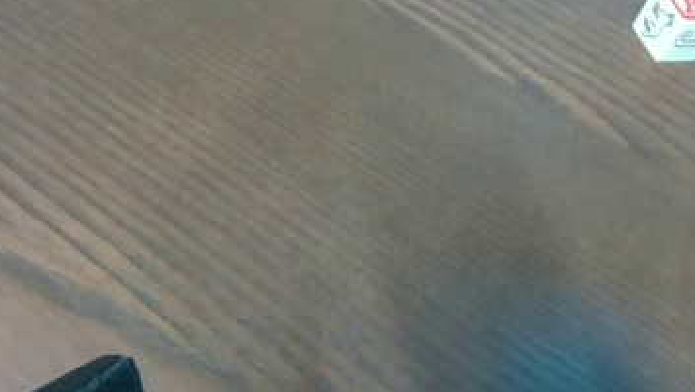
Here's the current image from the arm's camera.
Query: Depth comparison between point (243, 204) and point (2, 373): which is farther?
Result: Point (243, 204)
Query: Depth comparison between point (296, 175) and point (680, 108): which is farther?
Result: Point (680, 108)
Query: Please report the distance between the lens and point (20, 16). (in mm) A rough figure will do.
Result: Around 278 mm
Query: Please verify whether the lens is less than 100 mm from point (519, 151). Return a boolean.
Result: False
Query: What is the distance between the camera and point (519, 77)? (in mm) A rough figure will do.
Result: Around 297 mm
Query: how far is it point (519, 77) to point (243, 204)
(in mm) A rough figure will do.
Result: Around 147 mm
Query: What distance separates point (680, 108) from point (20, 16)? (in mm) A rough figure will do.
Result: Around 305 mm
